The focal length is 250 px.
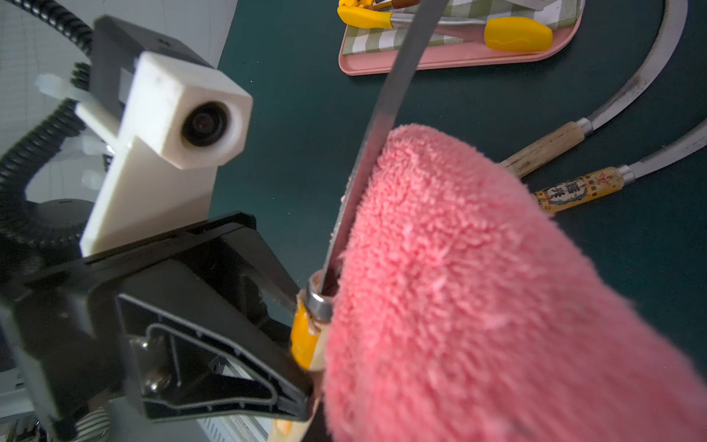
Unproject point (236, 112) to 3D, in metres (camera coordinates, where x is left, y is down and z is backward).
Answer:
(0.050, -0.039, -0.101)

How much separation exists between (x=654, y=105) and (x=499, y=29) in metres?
0.154

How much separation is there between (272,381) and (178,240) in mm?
72

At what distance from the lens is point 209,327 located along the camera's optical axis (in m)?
0.090

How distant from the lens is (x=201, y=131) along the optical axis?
96 millimetres

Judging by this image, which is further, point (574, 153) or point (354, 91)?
point (354, 91)

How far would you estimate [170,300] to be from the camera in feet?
0.304

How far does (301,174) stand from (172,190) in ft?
1.035

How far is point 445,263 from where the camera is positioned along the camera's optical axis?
2.13 inches

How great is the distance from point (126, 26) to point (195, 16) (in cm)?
72.6

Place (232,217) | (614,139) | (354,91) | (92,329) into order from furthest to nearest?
(354,91) > (614,139) > (232,217) > (92,329)

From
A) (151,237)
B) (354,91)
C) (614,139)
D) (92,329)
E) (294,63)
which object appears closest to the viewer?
(92,329)

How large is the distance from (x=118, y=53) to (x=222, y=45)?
74.7cm

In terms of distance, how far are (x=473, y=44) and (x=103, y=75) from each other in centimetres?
34.7

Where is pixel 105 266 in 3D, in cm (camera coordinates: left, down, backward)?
(9.7, 1.8, -9.4)

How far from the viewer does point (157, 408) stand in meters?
0.103

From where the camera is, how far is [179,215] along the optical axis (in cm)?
11.9

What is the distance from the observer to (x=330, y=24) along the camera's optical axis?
45.3 centimetres

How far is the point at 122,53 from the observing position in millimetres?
90

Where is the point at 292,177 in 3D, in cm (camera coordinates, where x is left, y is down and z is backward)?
(11.7, -6.2, -42.9)

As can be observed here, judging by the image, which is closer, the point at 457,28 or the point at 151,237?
the point at 151,237

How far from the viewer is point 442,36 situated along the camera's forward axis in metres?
0.314

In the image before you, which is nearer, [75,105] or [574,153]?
[75,105]
